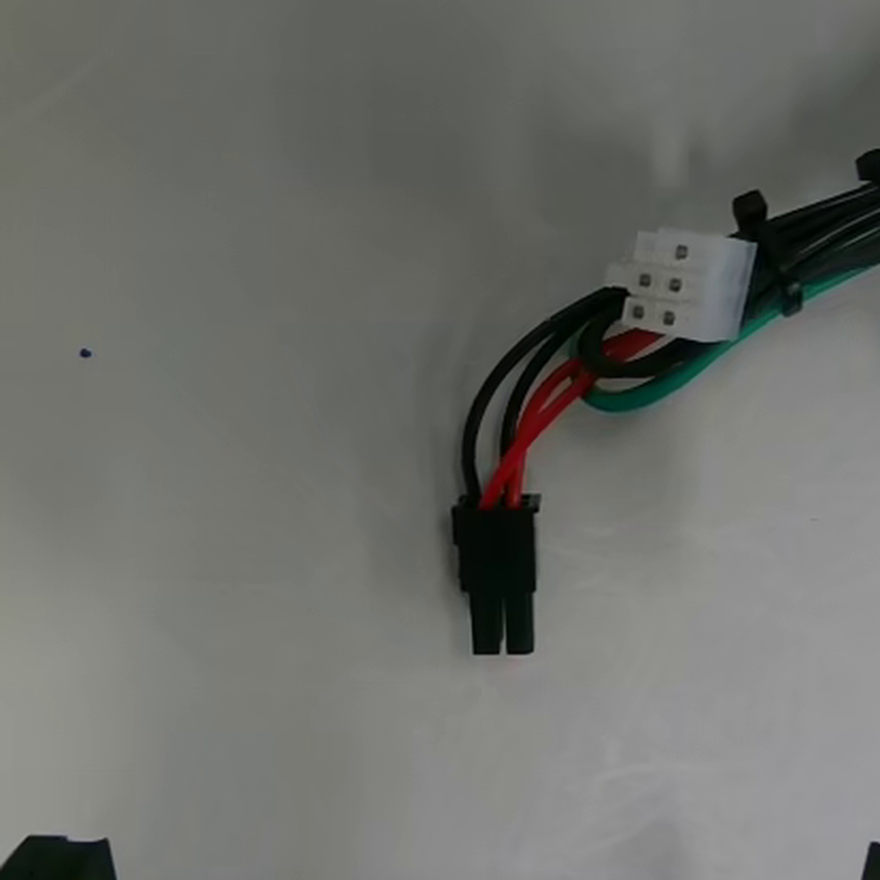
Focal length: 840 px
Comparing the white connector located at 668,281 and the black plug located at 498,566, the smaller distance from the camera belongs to the white connector.
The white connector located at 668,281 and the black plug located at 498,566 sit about five centimetres from each other.
